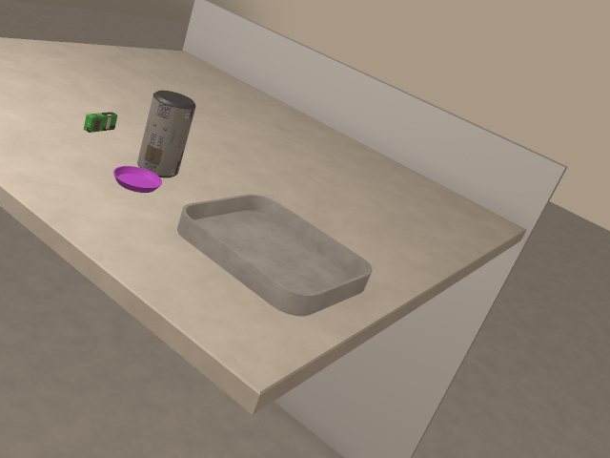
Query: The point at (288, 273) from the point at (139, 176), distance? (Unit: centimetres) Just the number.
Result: 29.3
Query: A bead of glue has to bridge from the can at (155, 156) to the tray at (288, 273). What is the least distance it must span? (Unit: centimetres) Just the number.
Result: 12.0
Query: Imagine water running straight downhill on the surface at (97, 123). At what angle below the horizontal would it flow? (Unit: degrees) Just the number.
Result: 90
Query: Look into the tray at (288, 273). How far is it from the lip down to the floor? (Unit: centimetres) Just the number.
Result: 2.6
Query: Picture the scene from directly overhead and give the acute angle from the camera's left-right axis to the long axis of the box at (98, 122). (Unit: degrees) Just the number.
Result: 60
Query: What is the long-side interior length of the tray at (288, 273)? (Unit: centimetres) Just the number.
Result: 22.6
